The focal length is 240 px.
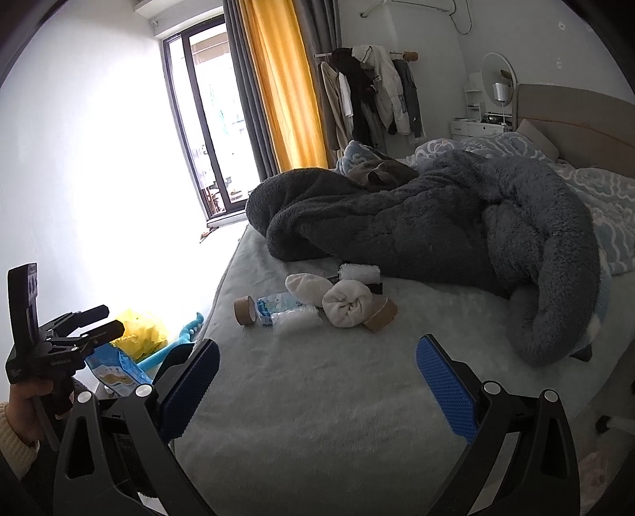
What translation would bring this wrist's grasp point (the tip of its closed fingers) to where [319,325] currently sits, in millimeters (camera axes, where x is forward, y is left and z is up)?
(203, -1, -43)

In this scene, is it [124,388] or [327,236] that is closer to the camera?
[327,236]

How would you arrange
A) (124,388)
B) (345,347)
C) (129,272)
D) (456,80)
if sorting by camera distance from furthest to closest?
(456,80) > (129,272) > (124,388) > (345,347)

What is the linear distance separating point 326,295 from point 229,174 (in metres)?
2.400

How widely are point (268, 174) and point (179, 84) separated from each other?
4.781ft

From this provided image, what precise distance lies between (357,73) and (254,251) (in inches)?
66.33

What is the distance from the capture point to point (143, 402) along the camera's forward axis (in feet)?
0.180

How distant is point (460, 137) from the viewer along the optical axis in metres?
1.798

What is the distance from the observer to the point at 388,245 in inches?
15.67

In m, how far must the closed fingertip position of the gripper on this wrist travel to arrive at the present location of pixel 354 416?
0.141

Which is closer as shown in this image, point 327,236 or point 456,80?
point 327,236

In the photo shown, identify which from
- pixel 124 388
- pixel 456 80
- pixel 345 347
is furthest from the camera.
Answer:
pixel 456 80

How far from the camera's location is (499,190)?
29.4 cm

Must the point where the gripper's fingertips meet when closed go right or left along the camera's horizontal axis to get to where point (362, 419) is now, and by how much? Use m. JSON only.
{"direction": "right", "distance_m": 0.043}

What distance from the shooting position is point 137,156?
125.1cm

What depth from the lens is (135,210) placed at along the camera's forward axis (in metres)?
1.241

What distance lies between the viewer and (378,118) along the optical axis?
1747 mm

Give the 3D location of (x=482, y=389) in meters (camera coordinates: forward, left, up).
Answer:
(0.061, -0.056, -0.041)

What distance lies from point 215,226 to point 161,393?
2.514 meters

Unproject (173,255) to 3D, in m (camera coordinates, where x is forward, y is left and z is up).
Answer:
(1.638, 1.107, 0.091)

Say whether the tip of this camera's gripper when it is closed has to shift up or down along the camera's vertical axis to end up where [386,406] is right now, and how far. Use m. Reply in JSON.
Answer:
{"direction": "down", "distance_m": 0.104}

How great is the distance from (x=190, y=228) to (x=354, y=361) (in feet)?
7.016

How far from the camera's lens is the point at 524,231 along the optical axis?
0.695 feet

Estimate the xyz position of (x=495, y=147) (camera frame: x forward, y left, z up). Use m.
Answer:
(0.959, -0.981, 0.662)

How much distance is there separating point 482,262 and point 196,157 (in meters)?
2.590

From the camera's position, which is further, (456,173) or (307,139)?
(307,139)

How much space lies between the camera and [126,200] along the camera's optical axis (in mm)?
1141
